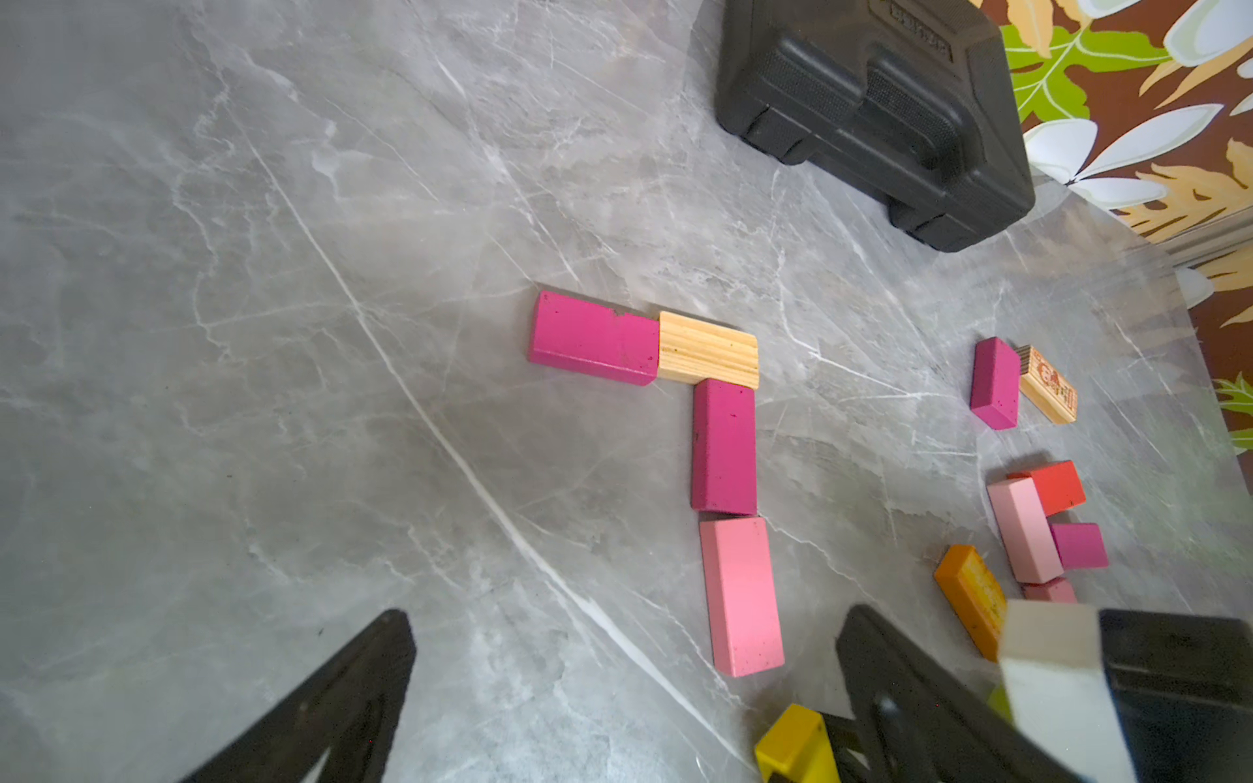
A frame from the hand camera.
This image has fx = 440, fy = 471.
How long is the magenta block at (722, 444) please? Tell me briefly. 0.060 meters.
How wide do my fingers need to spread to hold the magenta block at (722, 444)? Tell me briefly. 0.033 meters or so.
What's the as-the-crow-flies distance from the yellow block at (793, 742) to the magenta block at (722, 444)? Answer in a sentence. My estimate is 0.119 meters.
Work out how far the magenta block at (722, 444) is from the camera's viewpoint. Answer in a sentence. That's 0.214 meters.
